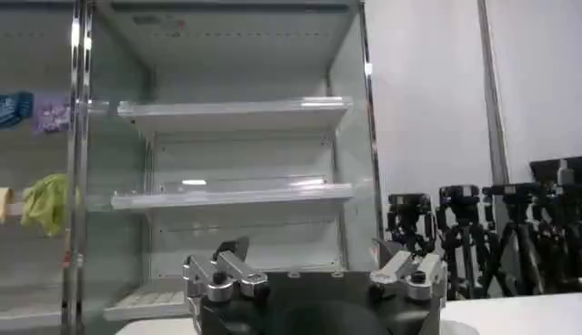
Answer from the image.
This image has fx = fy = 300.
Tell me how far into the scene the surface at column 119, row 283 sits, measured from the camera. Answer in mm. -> It's roughly 1153 mm from the lens.
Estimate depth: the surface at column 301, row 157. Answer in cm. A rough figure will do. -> The surface at column 301, row 157 sits about 154 cm away.
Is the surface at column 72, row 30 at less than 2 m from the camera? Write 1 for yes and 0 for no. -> 1
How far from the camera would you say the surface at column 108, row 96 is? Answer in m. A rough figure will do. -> Estimated at 1.12 m.
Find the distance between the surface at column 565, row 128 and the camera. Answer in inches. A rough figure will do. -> Roughly 76 in.
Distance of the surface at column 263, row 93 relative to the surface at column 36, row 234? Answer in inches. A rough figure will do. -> It comes to 49 in.
